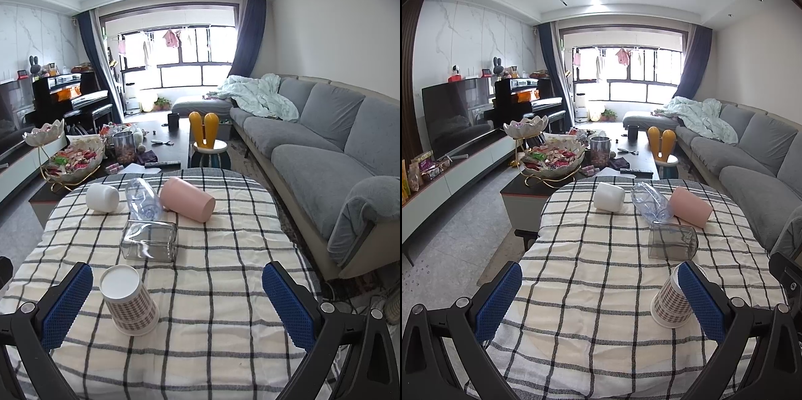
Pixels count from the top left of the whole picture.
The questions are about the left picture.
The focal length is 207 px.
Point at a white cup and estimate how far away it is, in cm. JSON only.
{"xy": [103, 197], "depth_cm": 46.2}
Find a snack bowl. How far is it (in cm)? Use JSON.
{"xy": [77, 162], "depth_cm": 77.8}
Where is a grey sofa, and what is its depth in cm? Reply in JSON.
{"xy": [341, 162], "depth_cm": 85.2}
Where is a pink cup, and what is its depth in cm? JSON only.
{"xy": [188, 199], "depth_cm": 42.9}
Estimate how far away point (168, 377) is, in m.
0.20
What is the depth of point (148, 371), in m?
0.20
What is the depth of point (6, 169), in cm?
128.0
